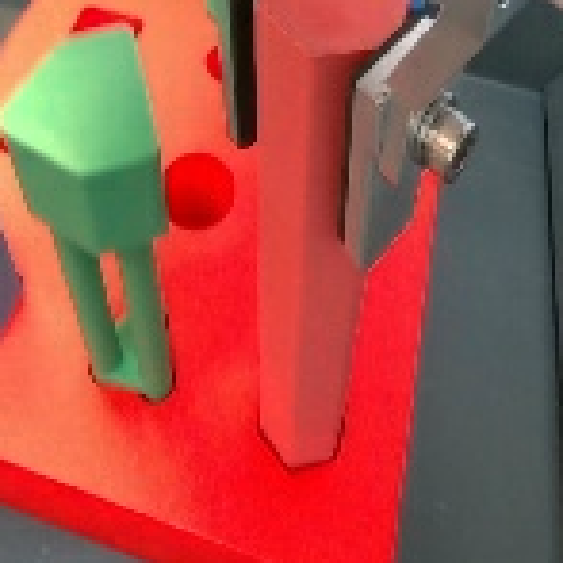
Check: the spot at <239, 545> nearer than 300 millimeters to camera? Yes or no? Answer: yes
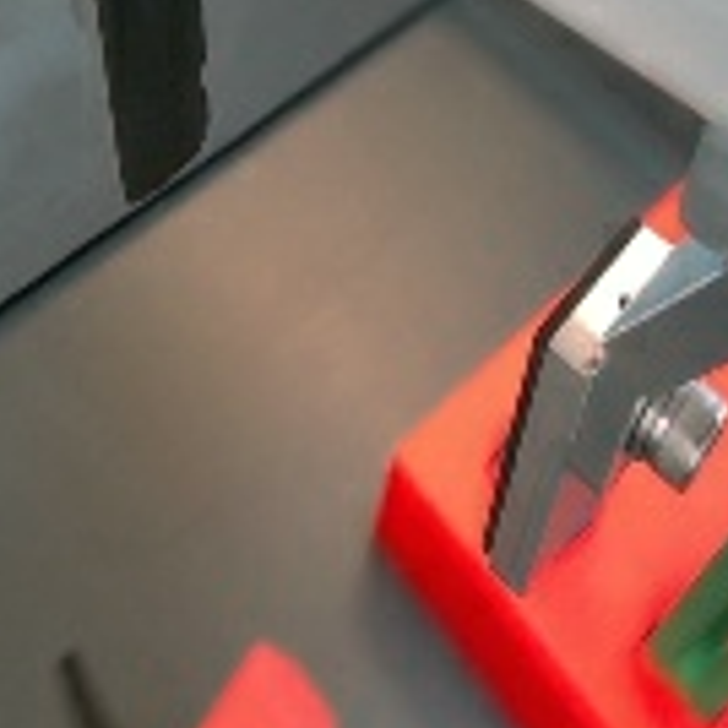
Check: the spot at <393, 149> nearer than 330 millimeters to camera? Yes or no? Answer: no
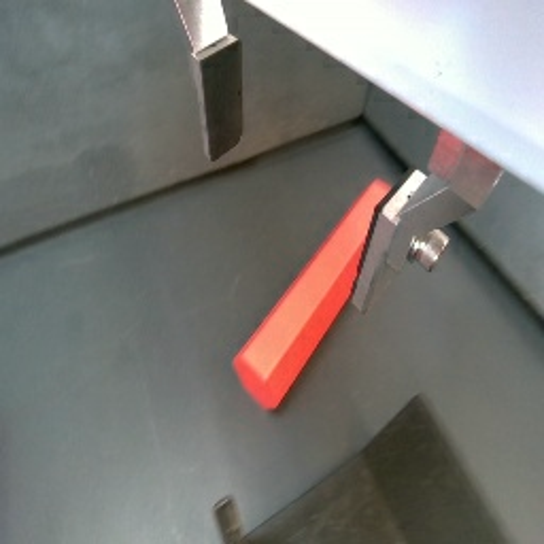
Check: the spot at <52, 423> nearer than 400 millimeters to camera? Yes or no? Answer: yes
